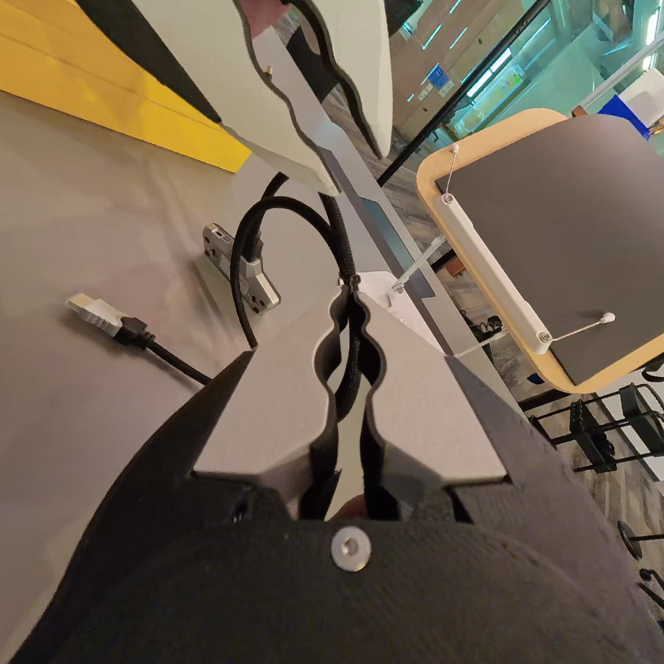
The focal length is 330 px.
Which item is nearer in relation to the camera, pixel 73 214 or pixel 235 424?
pixel 235 424

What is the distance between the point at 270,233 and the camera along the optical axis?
0.430 metres

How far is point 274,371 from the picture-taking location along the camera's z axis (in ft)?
0.294

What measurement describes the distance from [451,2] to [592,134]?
3891mm

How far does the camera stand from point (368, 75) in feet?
0.399

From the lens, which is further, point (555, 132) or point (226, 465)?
point (555, 132)

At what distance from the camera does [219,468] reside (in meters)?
0.067

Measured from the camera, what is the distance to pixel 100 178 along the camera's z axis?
31.4cm

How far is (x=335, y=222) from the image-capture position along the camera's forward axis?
0.505 ft

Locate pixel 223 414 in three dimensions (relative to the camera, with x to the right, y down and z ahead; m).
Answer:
(-0.025, 0.019, 0.078)

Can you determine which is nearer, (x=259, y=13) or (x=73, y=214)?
(x=259, y=13)

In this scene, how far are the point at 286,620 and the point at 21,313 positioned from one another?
0.272m

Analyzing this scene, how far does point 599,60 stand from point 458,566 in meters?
6.007

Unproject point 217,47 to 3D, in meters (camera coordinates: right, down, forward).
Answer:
(-0.038, -0.096, 0.111)

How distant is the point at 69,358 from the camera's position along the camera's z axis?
0.749 ft

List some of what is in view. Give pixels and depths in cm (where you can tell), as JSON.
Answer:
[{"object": "small silver switch", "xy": [254, 290], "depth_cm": 33.2}, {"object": "loose HDMI plug", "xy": [95, 314], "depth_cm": 23.8}, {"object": "black braided cable", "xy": [341, 239]}, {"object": "yellow bin", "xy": [86, 75], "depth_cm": 30.0}, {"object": "grey table", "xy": [65, 420], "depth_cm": 21.1}]

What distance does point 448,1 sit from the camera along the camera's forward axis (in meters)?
2.974

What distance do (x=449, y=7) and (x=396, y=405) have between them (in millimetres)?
4378
